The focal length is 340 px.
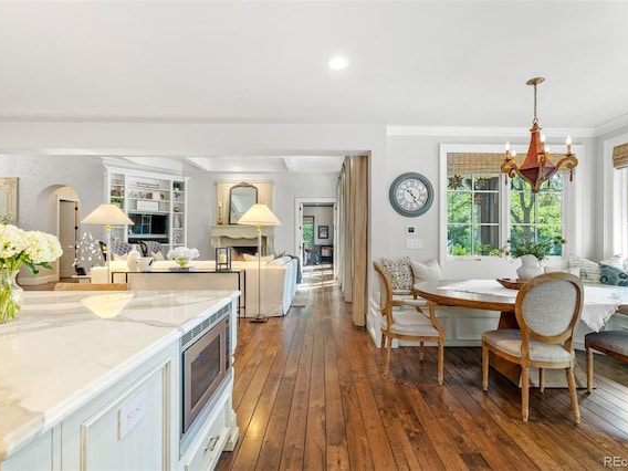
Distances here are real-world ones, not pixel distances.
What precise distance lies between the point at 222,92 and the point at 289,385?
2713mm

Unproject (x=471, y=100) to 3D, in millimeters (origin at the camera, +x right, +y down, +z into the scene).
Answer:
(1600, -1374, 3397)

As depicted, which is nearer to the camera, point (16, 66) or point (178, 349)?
point (178, 349)

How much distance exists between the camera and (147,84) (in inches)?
122

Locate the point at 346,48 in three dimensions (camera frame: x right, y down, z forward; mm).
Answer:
(239, -1362, 2454)

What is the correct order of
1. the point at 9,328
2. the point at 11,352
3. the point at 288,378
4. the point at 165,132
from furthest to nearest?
the point at 165,132 → the point at 288,378 → the point at 9,328 → the point at 11,352

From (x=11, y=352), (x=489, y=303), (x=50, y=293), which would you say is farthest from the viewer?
(x=489, y=303)

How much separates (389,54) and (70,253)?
9126mm

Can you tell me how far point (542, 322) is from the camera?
2.21m

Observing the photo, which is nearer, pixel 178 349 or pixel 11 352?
pixel 11 352

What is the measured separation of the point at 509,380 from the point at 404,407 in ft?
3.54

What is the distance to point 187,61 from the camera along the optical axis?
268 cm

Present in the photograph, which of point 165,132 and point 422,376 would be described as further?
point 165,132

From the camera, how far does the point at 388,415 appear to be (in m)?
2.28

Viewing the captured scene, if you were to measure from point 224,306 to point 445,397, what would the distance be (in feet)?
5.86

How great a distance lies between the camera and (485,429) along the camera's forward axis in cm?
209

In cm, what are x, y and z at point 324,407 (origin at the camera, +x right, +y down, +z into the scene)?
(8, 122, 239)

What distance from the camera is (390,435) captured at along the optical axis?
2050 mm

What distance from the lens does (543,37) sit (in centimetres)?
229

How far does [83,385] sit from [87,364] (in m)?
0.14

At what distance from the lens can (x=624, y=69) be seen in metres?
2.73

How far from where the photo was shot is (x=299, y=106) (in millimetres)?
3594

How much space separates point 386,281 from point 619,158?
342cm
